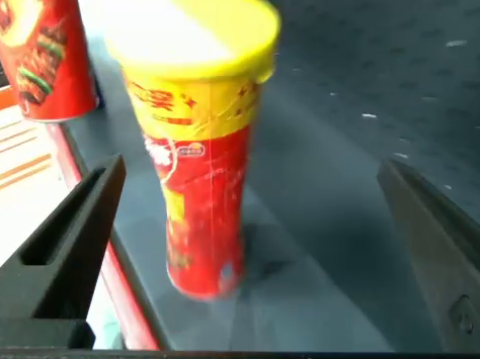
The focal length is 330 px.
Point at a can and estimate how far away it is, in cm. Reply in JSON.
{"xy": [32, 21], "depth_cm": 24.3}
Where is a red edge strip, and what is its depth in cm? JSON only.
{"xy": [141, 340], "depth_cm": 24.9}
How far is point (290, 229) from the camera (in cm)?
32.5
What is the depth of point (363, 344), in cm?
25.1
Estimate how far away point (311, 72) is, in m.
0.439
